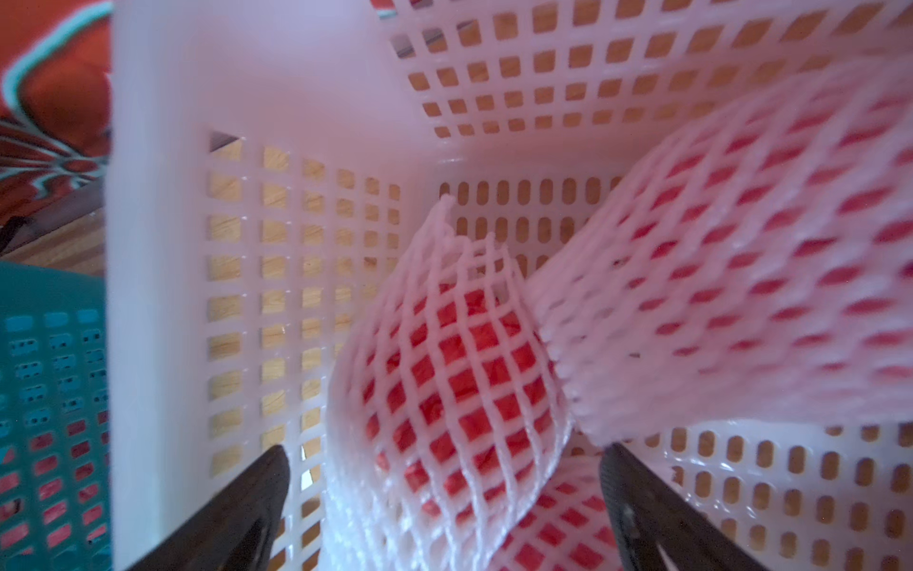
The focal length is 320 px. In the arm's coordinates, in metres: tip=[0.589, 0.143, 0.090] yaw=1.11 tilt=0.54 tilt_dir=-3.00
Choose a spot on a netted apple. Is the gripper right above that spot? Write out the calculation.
Netted apple: at (460, 395)
Spot straight below the gripper: (448, 461)
Offset right in the picture ~ 0.006 m
Offset up in the picture ~ 0.023 m
Picture right, in the arm's axes = (cos(yaw), sin(yaw)) = (cos(1.11), sin(1.11)) = (0.445, 0.896)
Picture up, in the arm's axes = (-sin(yaw), cos(yaw)) = (-0.896, 0.445)
Move = offset right * picture right + offset up * picture up = 0.006 * (0.445, 0.896) + 0.023 * (-0.896, 0.445) = (-0.018, 0.016) m
Target = tip + move = (0.589, 0.143) + (-0.018, 0.016) = (0.571, 0.159) m
Distance to move = sqrt((-0.018)**2 + 0.016**2) = 0.024 m
Lined up (within 0.02 m)? 0.024 >= 0.02, so no
